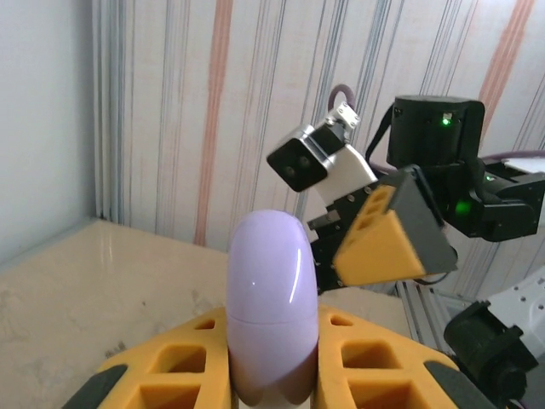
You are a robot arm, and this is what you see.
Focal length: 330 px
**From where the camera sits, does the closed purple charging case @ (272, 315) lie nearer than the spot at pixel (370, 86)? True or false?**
True

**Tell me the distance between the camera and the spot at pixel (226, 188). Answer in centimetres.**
76.9 centimeters

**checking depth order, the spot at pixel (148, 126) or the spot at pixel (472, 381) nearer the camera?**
The spot at pixel (472, 381)

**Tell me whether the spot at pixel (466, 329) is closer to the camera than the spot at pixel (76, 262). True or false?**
True

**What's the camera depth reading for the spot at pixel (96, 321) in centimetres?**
49.5 centimeters

